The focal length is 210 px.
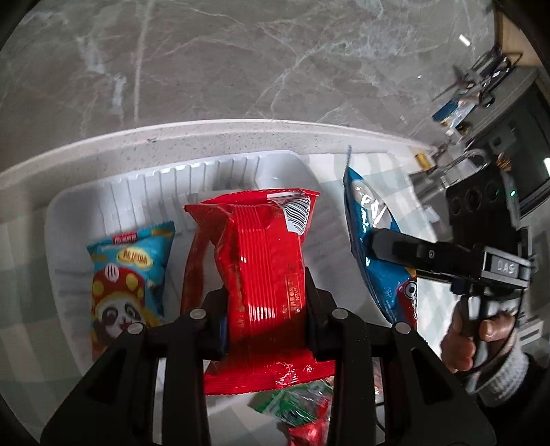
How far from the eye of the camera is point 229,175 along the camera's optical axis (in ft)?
0.800

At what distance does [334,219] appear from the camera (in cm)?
29.9

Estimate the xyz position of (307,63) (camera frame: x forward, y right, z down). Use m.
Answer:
(0.170, 0.037, -0.158)

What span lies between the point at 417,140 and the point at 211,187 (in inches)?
30.64

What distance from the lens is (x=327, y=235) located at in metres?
0.285

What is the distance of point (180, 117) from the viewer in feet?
0.558

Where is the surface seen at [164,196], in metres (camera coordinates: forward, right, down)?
(0.202, -0.111, -0.023)

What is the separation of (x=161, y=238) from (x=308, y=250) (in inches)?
6.93

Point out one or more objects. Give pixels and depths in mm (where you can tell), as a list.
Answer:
- white tray (86, 206)
- thin red-edged packet (193, 271): 158 mm
- red snack packet (261, 264): 95 mm
- blue panda-print packet (129, 274): 134 mm

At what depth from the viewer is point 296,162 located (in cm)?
29.1

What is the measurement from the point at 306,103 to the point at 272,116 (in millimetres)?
48

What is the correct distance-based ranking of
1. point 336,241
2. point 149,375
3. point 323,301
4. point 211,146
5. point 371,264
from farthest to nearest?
point 336,241
point 211,146
point 371,264
point 323,301
point 149,375

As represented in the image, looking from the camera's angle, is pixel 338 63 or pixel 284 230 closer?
pixel 284 230

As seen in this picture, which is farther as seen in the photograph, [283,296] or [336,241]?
[336,241]

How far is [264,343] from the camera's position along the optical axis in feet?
0.270

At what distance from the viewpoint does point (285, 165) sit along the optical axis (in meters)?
0.287

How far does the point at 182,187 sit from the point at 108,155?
90 millimetres

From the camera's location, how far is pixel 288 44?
0.458 ft
